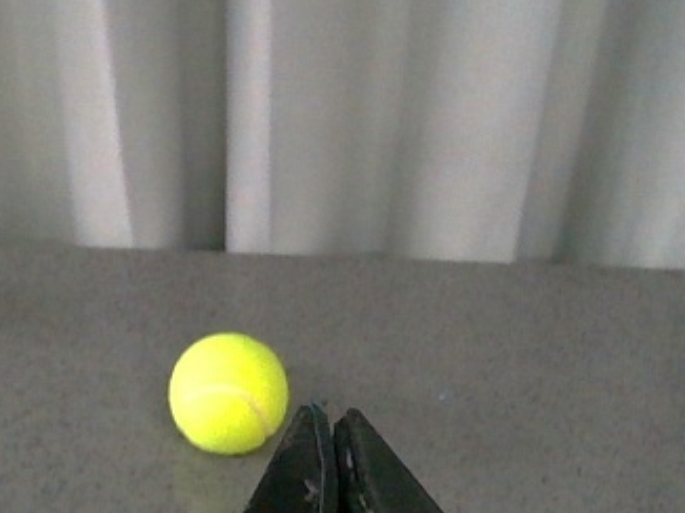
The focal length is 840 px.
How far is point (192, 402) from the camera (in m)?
0.460
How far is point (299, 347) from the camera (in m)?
0.574
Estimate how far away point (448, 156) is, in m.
0.640
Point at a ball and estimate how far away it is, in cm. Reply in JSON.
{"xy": [230, 385], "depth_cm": 45.6}
